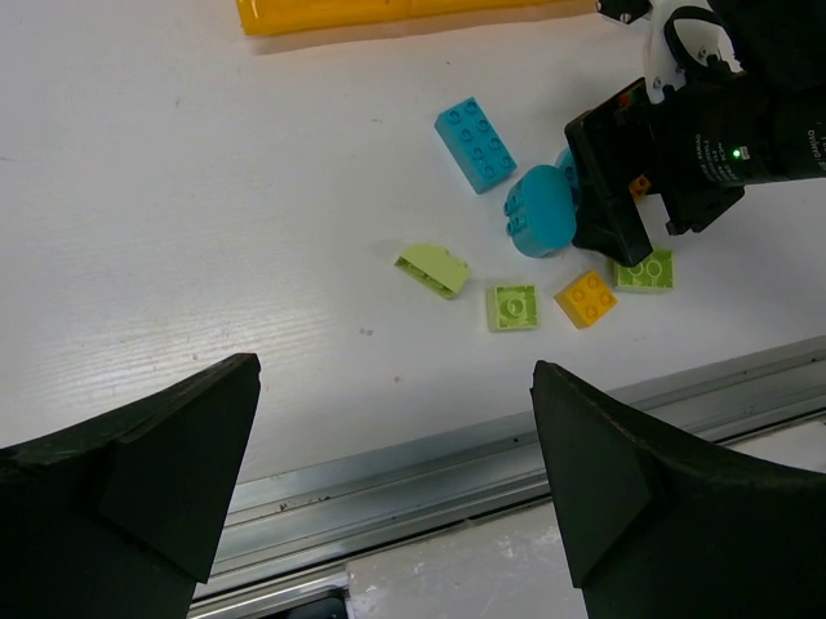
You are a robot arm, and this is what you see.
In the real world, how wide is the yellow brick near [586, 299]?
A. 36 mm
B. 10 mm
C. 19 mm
A
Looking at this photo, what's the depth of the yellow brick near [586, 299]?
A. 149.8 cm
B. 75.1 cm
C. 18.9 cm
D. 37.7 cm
D
